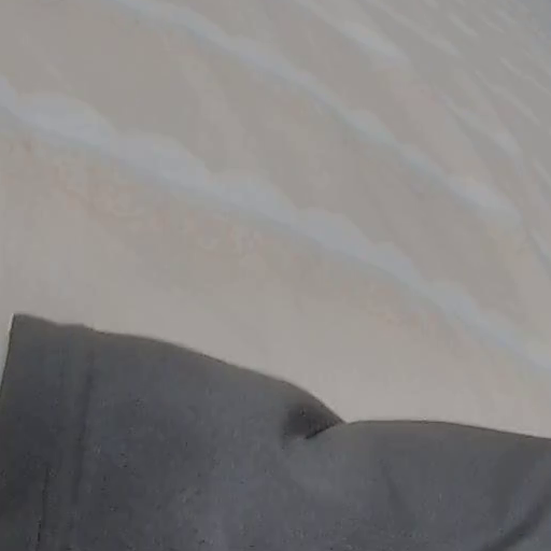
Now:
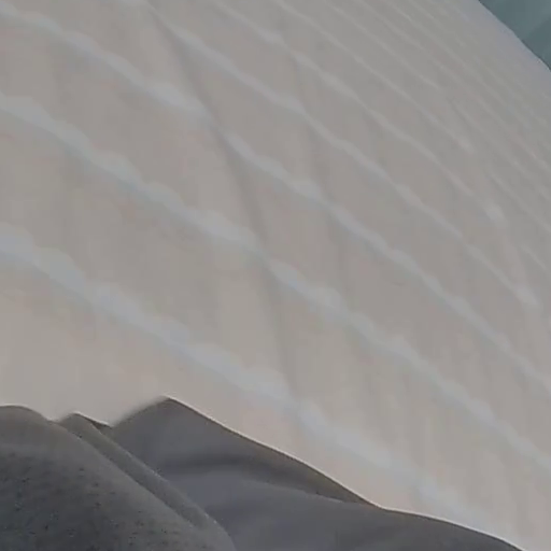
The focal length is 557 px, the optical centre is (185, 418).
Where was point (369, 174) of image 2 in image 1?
[532, 121]
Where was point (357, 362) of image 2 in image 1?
out of view
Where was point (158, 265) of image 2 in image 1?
[468, 248]
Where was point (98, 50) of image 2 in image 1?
out of view
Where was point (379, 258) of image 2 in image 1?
out of view
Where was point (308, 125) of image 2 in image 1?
[471, 71]
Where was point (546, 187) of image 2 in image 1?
out of view
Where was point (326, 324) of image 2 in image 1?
out of view
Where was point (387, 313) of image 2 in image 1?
out of view
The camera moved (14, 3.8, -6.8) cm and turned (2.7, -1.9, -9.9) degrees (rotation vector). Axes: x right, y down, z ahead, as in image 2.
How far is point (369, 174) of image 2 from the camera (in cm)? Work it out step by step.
Same point in image 1: (532, 121)
Lens distortion: too large to triangulate
Depth ≈ 38.2 cm
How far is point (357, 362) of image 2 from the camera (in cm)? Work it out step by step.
Same point in image 1: out of view, so can't triangulate
Depth ≈ 30.8 cm
